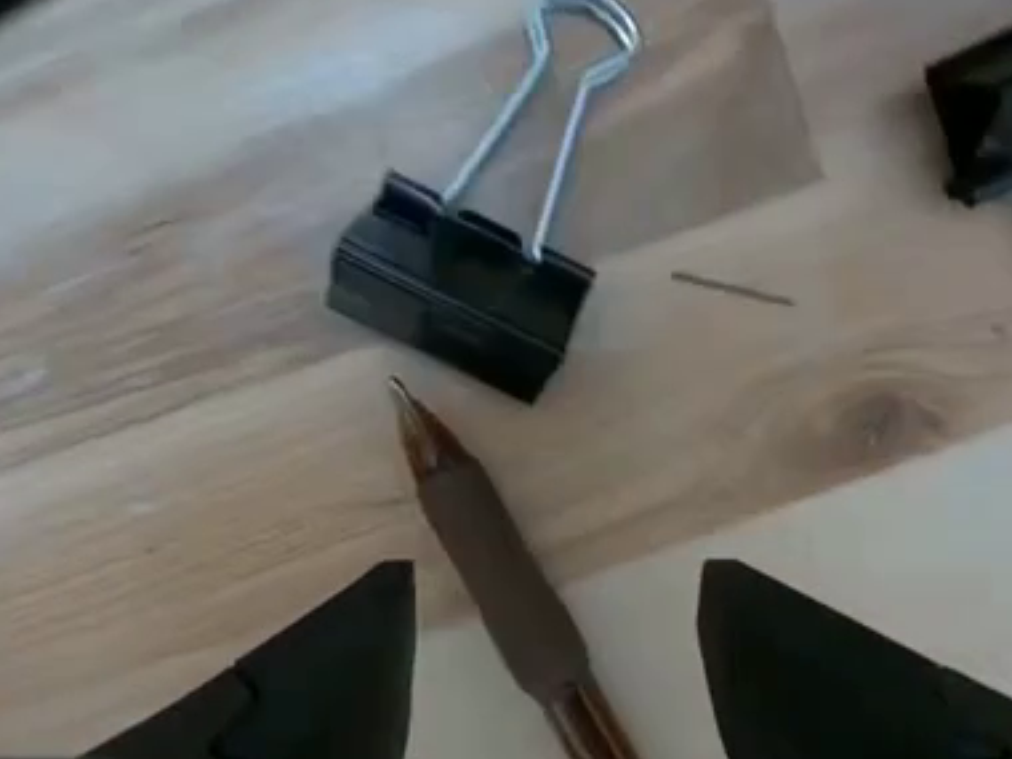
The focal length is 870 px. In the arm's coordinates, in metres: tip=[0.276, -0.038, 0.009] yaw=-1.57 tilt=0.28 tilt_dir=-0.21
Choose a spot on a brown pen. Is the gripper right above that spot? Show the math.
Brown pen: pixel (507, 565)
Going straight down, the gripper lands at: (548, 574)
Offset right in the picture ~ -0.006 m
Offset up in the picture ~ 0.001 m
Picture right, in the arm's axes = (cos(yaw), sin(yaw)) = (cos(-1.57), sin(-1.57)) = (0.001, -1.000)
Picture up, in the arm's axes = (-sin(yaw), cos(yaw)) = (1.000, 0.001)
Move = offset right * picture right + offset up * picture up = -0.006 * (0.001, -1.000) + 0.001 * (1.000, 0.001) = (0.001, 0.006) m
New position = tip + move = (0.276, -0.038) + (0.001, 0.006) = (0.277, -0.032) m
Length of the move = sqrt(0.001**2 + 0.006**2) = 0.006 m
Lined up (within 0.02 m)? 0.006 < 0.02, so yes
